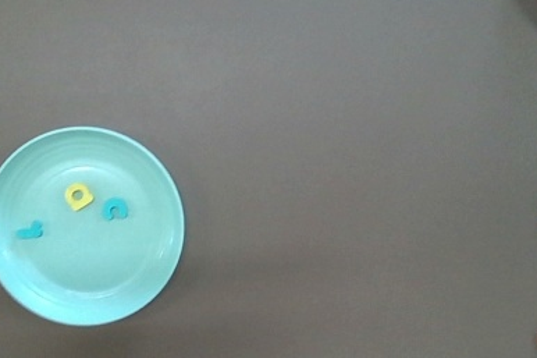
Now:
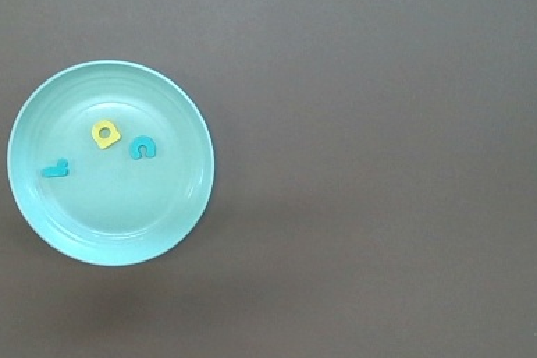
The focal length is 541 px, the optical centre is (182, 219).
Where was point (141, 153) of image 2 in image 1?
[113, 215]
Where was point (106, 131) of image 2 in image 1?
[79, 194]
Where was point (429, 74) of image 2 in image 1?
[386, 136]
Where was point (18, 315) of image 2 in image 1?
out of view
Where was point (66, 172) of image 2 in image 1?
[40, 233]
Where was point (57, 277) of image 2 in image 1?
[31, 338]
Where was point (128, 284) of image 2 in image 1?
[102, 344]
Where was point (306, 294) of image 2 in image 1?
[278, 350]
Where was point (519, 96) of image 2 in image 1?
[471, 156]
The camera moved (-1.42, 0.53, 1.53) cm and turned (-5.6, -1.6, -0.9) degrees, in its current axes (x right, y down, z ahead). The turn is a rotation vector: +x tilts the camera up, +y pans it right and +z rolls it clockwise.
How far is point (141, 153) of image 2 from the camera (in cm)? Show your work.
Match in image 1: (113, 215)
Lens distortion: small
With the camera's turn undone = (113, 215) rotated by (5.6, 1.6, 0.9) degrees = (128, 161)
Shift in x = 128 - 141 = -13 px
Pixels from centre = 128 - 182 = -54 px
Depth = (focal length * move right - pixels from centre * move ahead) / shift = (541 * (-1.42) - (-54) * 1.53) / (-13) = (-768.22 - (-82.62)) / (-13) = -685.6 / (-13) = 52.7 cm
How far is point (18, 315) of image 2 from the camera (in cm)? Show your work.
Match in image 1: out of view, so can't triangulate
Depth by eye: about 57.5 cm
